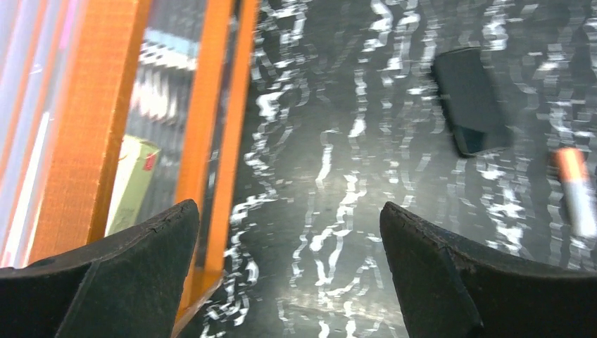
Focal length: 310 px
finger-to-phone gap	37.6 centimetres
